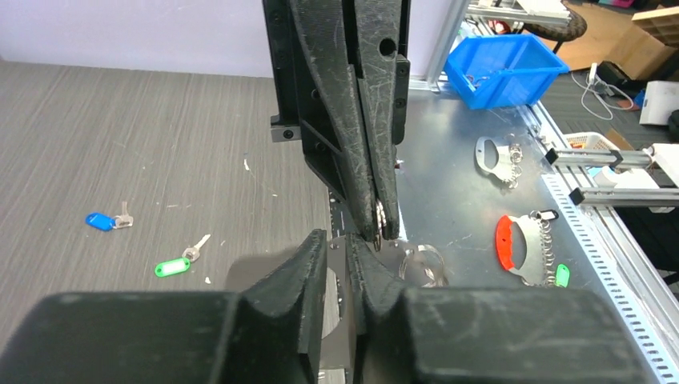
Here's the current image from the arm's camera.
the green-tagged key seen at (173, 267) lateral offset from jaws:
9.5 inches to the left
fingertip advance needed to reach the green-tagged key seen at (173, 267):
6.3 inches
